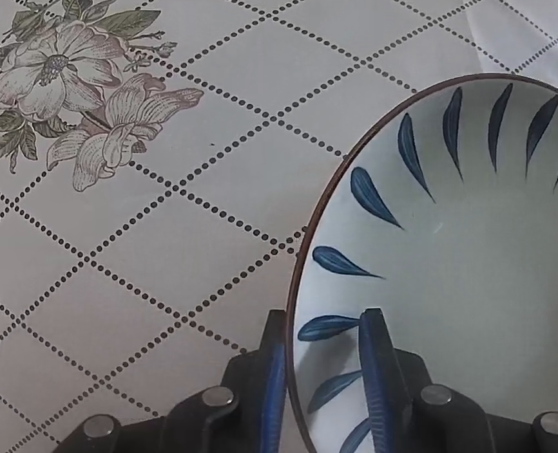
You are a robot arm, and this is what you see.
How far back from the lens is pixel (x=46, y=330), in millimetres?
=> ~188 mm
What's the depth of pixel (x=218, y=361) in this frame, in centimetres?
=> ~19.0 cm
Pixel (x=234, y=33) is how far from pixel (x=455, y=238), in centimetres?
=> ~16.3 cm
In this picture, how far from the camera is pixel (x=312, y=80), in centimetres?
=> ~20.4 cm
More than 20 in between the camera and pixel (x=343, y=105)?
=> No
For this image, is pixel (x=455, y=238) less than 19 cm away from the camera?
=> Yes
